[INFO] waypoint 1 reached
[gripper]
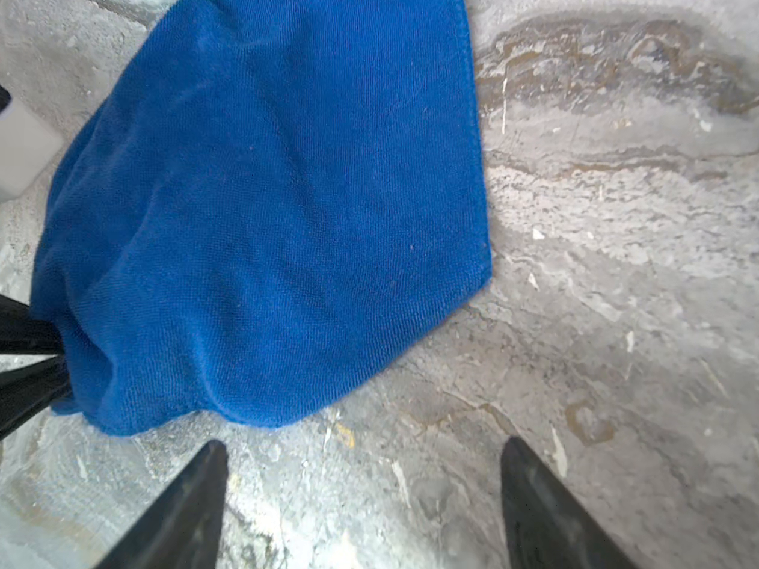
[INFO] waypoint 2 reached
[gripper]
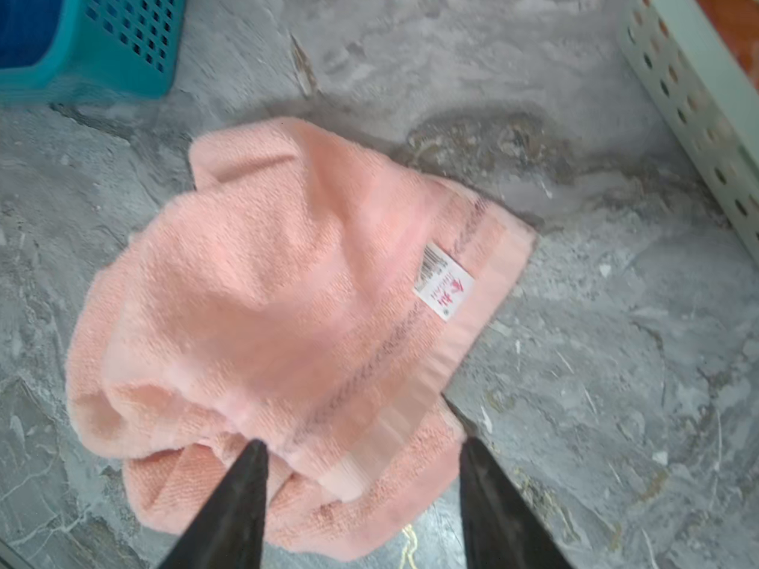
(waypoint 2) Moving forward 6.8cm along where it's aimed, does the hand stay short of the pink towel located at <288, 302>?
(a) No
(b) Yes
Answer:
(b) Yes
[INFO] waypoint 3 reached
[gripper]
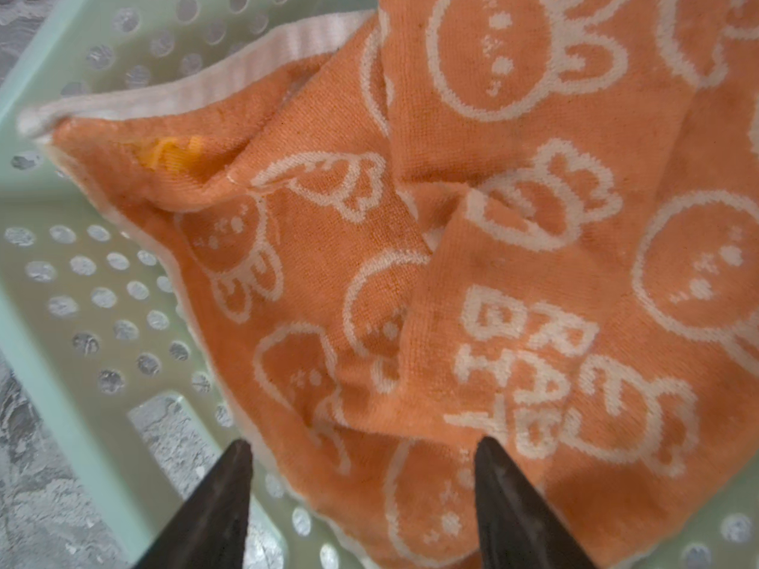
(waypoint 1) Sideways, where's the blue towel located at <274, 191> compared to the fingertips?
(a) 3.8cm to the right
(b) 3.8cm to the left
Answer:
(b) 3.8cm to the left
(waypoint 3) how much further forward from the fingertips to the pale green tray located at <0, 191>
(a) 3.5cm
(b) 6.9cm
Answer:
(b) 6.9cm
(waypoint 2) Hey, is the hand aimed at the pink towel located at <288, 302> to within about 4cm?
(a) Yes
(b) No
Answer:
(b) No
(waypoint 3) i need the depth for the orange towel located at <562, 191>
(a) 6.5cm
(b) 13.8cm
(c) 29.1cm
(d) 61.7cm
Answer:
(b) 13.8cm
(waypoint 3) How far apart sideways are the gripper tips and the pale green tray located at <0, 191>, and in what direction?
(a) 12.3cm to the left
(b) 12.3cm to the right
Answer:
(a) 12.3cm to the left
